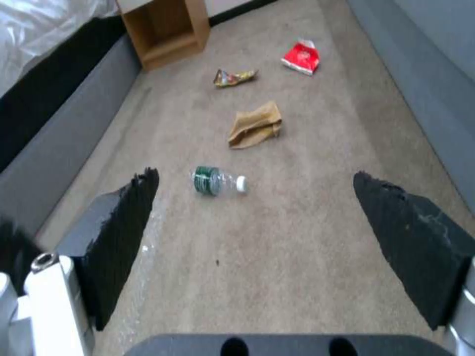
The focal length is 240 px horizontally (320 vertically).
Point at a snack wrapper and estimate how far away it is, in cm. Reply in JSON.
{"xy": [234, 77], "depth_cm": 107.6}
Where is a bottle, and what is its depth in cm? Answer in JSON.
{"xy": [217, 181], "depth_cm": 66.4}
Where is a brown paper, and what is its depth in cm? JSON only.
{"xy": [255, 125], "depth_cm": 75.3}
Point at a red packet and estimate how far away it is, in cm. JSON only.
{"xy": [302, 57], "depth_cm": 95.0}
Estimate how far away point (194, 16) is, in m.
1.389
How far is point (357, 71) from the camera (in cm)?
83.2
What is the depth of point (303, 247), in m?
0.523
